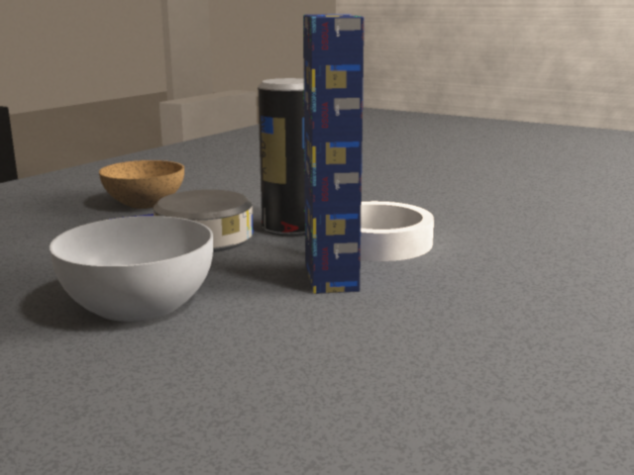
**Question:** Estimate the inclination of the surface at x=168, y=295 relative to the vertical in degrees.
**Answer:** About 26 deg.

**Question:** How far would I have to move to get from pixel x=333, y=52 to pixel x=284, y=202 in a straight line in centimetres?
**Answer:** About 19.0 centimetres.

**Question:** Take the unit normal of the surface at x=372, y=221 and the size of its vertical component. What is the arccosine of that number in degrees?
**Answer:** About 90 deg.

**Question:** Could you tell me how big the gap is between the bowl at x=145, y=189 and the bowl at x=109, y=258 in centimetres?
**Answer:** About 16.6 centimetres.

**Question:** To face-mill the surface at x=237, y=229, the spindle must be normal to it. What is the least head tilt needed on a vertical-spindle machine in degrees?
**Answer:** About 90 deg.

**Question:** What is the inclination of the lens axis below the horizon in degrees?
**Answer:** About 18 deg.

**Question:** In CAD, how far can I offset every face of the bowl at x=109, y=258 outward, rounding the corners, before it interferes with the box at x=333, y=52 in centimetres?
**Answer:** About 6.9 centimetres.

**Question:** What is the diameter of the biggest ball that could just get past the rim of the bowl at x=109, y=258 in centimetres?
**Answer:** About 10.4 centimetres.

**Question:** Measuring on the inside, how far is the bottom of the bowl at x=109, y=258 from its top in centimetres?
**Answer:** About 4.4 centimetres.

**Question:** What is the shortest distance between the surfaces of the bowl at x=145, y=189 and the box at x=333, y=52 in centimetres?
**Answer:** About 20.5 centimetres.

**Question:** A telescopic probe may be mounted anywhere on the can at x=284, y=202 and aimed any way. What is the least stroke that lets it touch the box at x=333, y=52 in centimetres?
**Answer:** About 7.1 centimetres.

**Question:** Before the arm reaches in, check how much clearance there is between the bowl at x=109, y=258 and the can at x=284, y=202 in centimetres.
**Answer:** About 11.8 centimetres.

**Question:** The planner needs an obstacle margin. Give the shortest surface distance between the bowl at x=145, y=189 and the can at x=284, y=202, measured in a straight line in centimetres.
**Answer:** About 10.6 centimetres.

